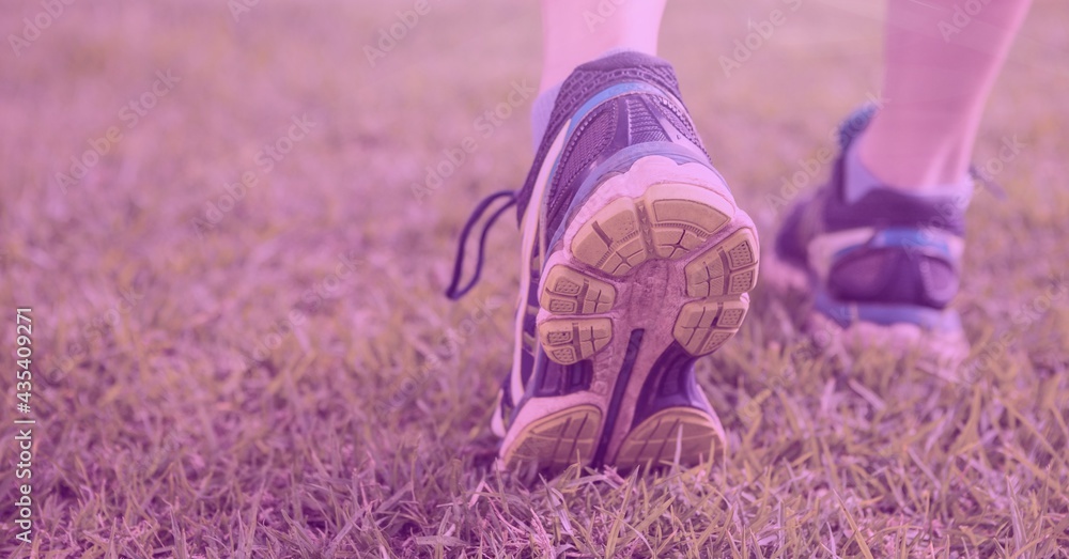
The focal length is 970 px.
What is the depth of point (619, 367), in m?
0.545
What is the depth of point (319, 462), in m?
0.602
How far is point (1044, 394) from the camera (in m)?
0.685
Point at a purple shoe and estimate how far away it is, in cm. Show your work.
Position in the image: (619, 277)
Endpoints: (603, 463), (638, 56)
Span in pixels = √((638 - 603)² + (463 - 56)²) = 409 px
True span ≈ 22.0 cm
Depth = focal length · true span / span in pixels = 970 · 22.0 / 409 = 52.2 cm
